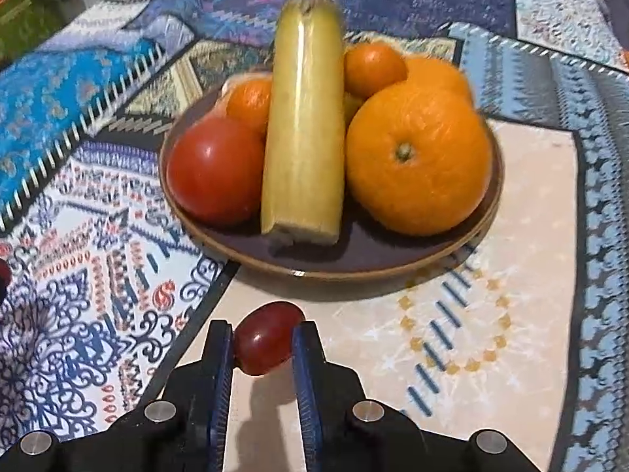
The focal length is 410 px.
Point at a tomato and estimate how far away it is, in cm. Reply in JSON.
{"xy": [216, 159], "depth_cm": 16.9}
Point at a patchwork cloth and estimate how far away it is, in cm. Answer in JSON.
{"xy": [569, 333], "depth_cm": 13.8}
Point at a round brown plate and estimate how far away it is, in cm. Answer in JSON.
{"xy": [369, 250], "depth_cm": 17.3}
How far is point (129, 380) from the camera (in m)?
0.167
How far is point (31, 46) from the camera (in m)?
1.214
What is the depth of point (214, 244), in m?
0.175
